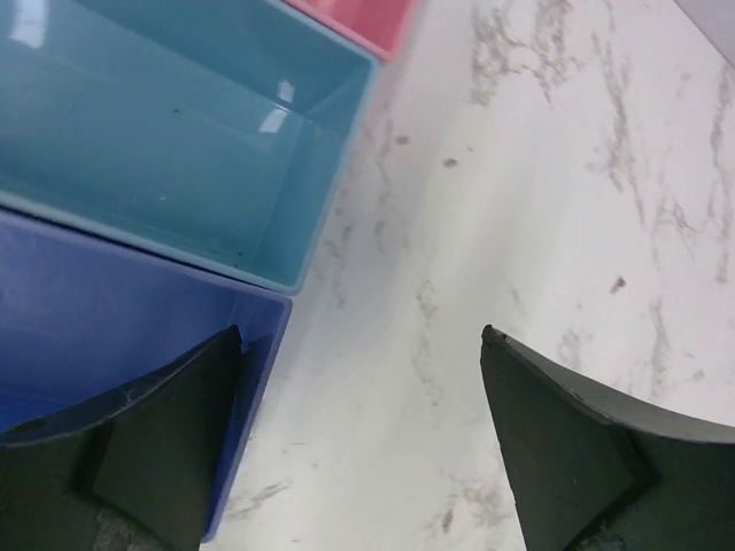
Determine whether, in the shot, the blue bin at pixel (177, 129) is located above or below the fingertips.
above
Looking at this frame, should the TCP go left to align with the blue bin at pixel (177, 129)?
yes
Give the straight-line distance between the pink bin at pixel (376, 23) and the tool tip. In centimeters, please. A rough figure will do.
14
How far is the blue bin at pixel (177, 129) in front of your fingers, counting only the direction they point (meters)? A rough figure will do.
0.08
